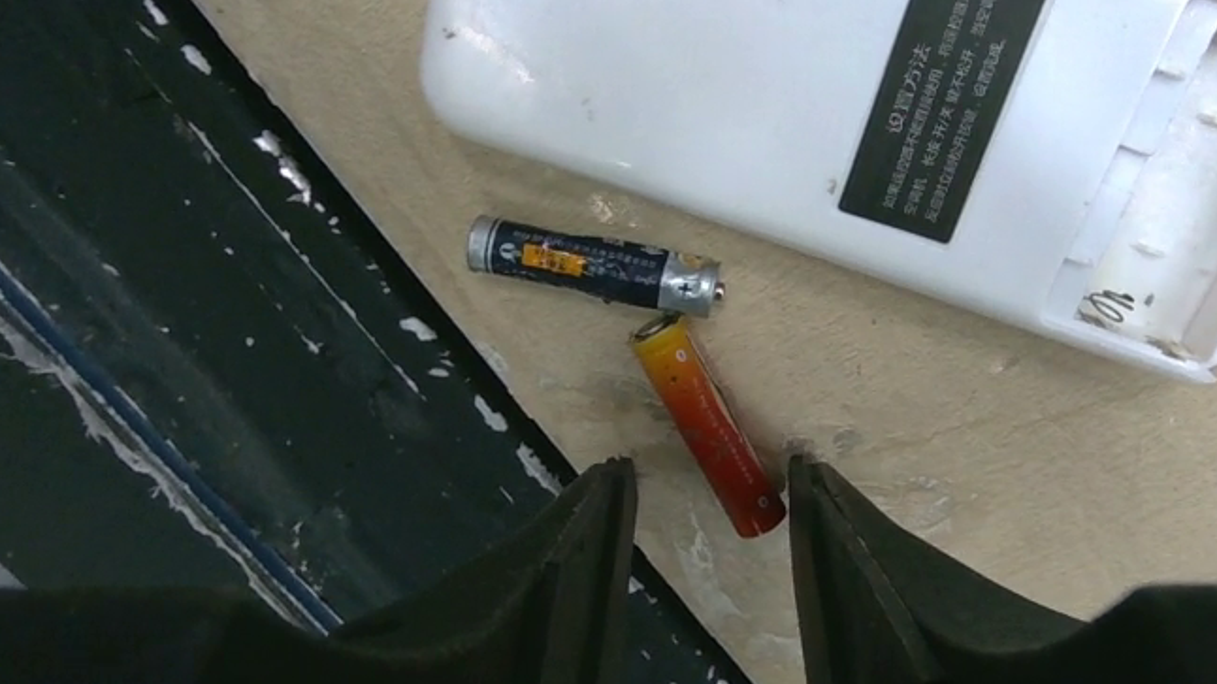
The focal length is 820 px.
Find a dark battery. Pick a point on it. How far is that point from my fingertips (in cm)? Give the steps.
Where the fingertips would meet: at (711, 469), depth ≈ 14.8 cm
Dark battery: at (632, 274), depth ≈ 13.4 cm
Forward = object depth - fingertip depth = 13.4 - 14.8 = -1.4 cm
Right of the fingertips ≈ -1.3 cm
Down from the fingertips ≈ -3.4 cm
Distance = √(forward² + right² + down²) = √((-1.4)² + (-1.3)² + (-3.4)²) = 3.9 cm
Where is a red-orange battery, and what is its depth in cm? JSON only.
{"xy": [664, 349], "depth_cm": 13.9}
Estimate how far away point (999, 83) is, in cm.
11.1
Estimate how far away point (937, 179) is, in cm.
11.6
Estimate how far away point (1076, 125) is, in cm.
11.2
